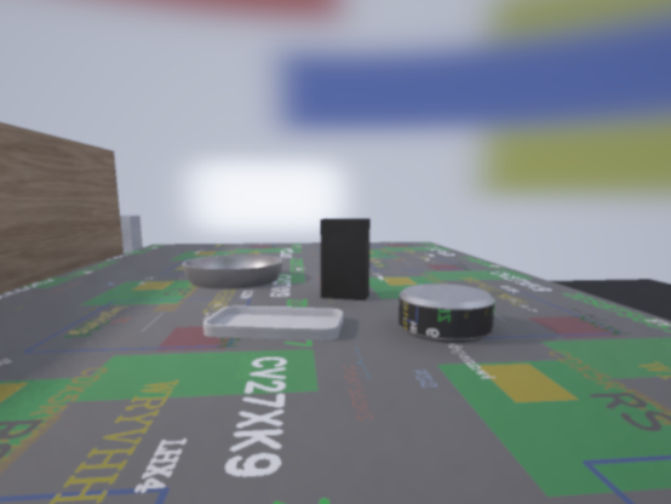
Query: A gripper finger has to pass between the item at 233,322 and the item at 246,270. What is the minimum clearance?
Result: Approx. 0.128 meters.
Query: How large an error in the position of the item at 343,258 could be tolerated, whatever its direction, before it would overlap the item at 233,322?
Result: Approx. 0.082 meters.
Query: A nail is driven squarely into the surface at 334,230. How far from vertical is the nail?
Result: Approx. 90 deg.
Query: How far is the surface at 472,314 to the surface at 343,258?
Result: Approx. 0.190 meters.
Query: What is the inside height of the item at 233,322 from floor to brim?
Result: Approx. 0.008 meters.
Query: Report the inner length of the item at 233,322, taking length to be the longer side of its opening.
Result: Approx. 0.117 meters.
